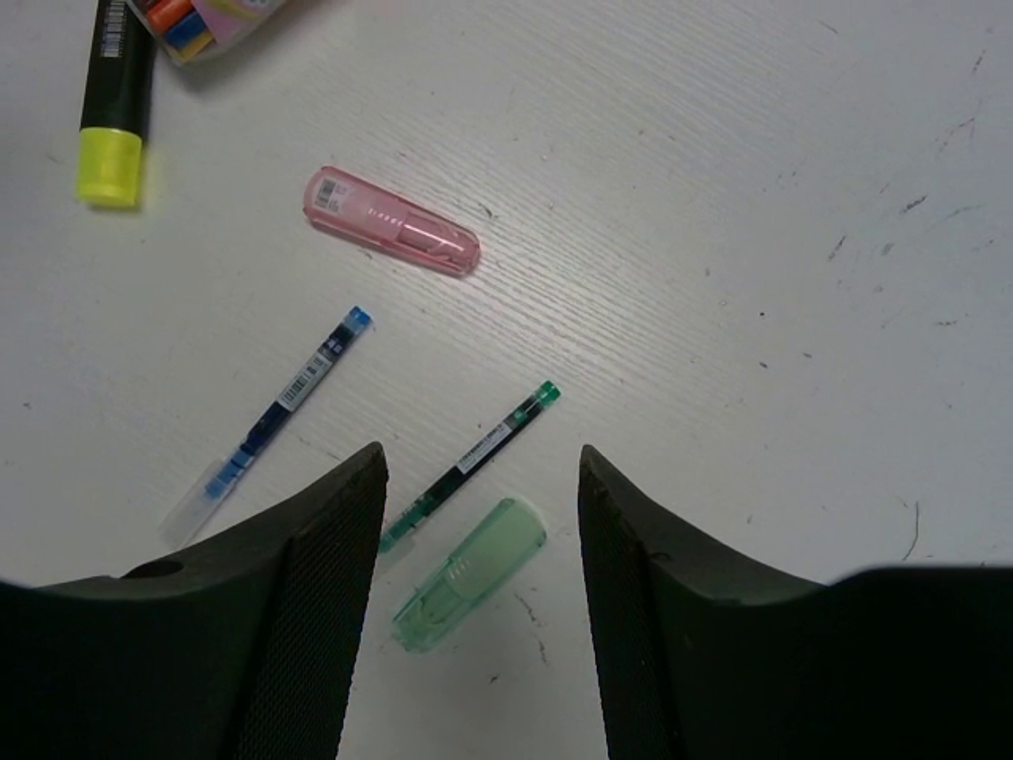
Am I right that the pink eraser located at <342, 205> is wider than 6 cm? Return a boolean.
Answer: False
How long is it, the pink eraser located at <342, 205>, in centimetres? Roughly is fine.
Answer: About 9 cm.
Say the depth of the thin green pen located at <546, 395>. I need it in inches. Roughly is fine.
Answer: About 11 in.
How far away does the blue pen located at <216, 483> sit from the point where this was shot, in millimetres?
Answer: About 287 mm.
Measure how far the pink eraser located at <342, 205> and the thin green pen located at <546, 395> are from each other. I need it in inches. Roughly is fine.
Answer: About 5 in.
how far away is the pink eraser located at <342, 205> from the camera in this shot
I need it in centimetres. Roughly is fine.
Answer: About 29 cm.
